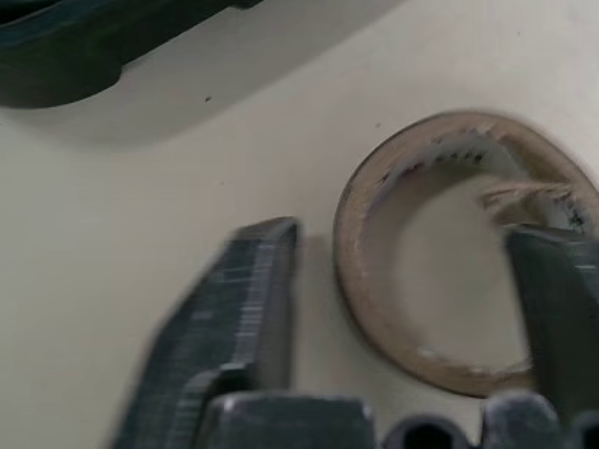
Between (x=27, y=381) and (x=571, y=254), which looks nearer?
(x=571, y=254)

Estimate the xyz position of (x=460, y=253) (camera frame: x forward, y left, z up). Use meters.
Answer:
(0.114, -0.031, -0.005)

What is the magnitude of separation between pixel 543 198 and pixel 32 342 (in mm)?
96

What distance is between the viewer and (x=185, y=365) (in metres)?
0.067

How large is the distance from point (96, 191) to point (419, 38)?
72 millimetres

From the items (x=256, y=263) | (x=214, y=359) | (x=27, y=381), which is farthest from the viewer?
(x=27, y=381)

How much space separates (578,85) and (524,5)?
0.022m

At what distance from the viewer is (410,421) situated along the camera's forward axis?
60mm

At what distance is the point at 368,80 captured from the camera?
0.124 meters

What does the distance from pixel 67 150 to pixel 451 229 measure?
0.076m

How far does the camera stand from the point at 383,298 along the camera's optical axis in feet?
0.361

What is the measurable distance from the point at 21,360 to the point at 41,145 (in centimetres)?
4.0

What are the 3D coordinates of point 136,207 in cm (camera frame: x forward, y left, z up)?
(11.7, 3.0, 0.3)

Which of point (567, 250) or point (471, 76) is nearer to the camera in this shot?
point (567, 250)

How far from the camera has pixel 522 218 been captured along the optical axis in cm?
11.5

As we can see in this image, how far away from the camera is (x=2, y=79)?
0.108m

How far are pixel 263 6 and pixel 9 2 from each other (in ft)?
0.157

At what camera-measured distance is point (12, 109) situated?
124 mm

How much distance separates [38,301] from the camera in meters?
0.113

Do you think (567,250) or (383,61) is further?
(383,61)

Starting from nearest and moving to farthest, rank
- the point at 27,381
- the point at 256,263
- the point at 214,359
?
the point at 214,359 < the point at 256,263 < the point at 27,381

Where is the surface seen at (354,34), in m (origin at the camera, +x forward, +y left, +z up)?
(0.127, -0.012, 0.040)

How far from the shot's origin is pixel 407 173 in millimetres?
117
